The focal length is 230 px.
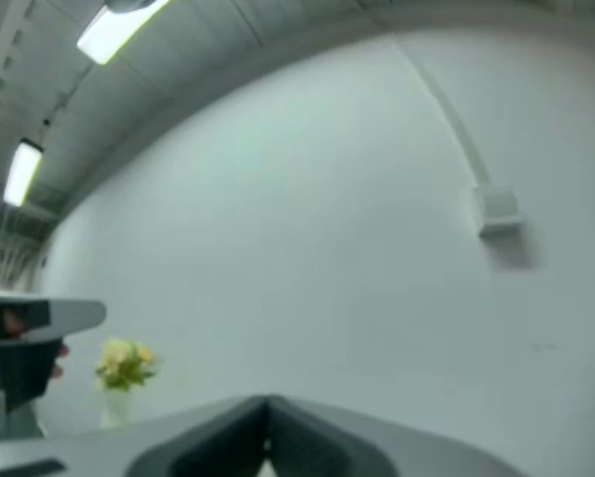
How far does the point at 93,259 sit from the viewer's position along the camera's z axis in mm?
1051

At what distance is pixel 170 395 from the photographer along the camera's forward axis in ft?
1.66

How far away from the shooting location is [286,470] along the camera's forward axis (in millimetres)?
69

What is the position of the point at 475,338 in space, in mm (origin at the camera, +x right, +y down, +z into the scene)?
(323, 158, 334)

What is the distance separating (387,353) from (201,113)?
1.24 m

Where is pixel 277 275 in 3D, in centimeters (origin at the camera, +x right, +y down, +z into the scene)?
(-4.7, 8.6, 53.0)

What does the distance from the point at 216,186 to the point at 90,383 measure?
1.12 m

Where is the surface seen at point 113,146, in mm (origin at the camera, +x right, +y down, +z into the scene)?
(-1611, -917, 1679)

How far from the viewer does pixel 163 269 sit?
2.337 ft

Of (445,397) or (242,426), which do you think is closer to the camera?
(242,426)

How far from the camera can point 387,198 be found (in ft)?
1.65

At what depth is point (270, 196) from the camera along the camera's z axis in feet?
2.08

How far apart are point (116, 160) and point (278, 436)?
82.20 inches

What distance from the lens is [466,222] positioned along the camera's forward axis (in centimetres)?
42.0

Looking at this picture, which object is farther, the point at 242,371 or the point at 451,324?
the point at 242,371

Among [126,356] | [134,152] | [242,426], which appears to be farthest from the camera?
[134,152]

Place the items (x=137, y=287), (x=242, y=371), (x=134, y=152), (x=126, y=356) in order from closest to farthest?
(x=126, y=356), (x=242, y=371), (x=137, y=287), (x=134, y=152)

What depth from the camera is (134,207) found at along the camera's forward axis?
0.99 m

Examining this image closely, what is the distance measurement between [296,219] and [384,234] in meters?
0.21

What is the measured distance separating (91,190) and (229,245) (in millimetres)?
1865

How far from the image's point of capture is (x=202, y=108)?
1051 millimetres

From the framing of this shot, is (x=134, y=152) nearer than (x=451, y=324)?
No
